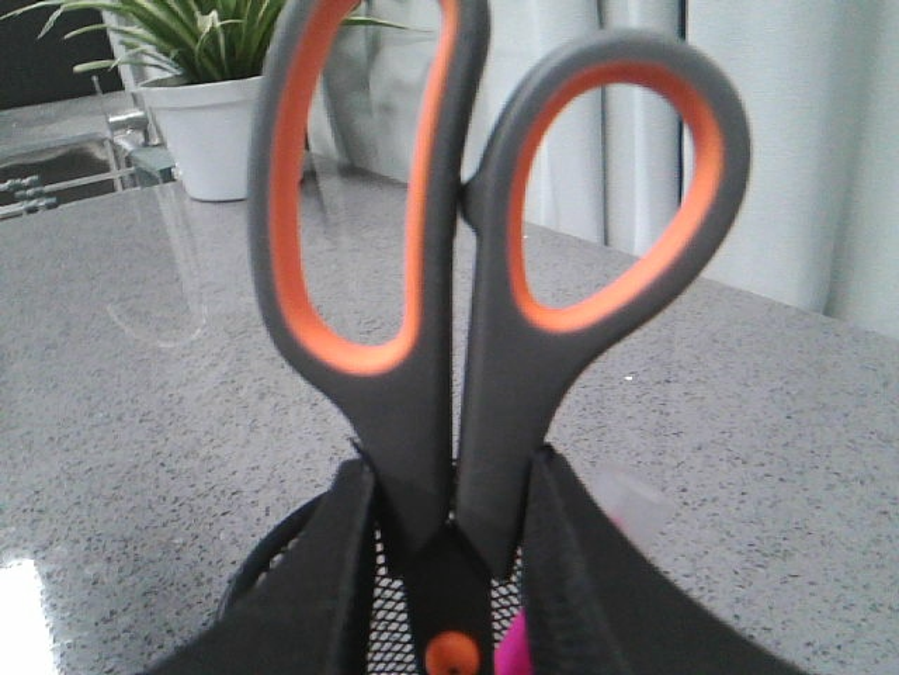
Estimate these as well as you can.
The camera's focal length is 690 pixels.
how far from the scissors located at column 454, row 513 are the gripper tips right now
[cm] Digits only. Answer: 0.1
